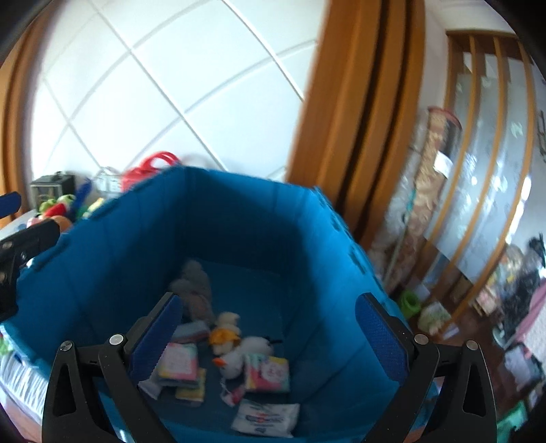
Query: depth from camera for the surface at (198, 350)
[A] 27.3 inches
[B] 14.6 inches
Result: B
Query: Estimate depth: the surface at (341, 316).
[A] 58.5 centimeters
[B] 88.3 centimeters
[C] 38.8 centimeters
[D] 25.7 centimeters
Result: D
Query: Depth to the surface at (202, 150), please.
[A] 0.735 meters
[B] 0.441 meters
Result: A
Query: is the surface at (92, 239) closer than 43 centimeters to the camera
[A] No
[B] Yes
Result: B
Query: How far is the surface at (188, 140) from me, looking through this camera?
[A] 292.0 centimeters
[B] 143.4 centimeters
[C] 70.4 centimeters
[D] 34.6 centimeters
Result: C
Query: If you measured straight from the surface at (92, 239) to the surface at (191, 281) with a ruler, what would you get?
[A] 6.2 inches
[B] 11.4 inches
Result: B
